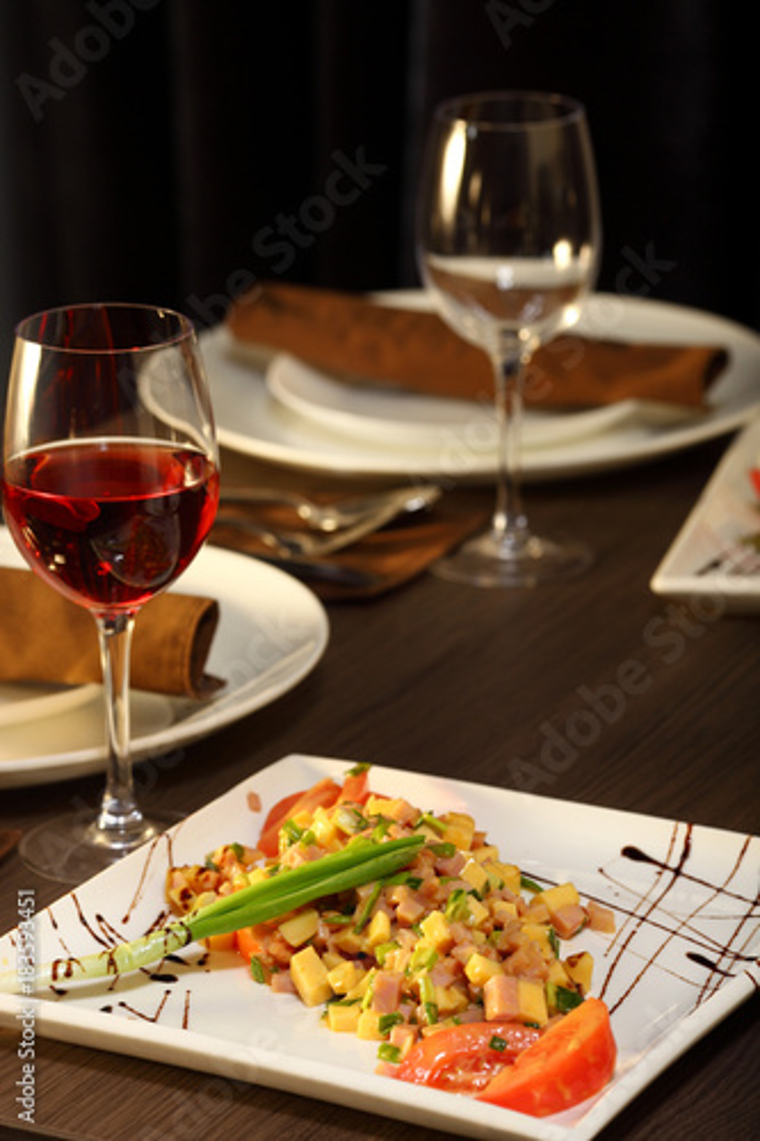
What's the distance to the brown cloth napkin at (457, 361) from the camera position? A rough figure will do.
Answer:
About 1.3 m.
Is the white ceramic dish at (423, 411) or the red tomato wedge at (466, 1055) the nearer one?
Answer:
The red tomato wedge.
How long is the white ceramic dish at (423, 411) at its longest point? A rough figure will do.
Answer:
About 0.2 m.
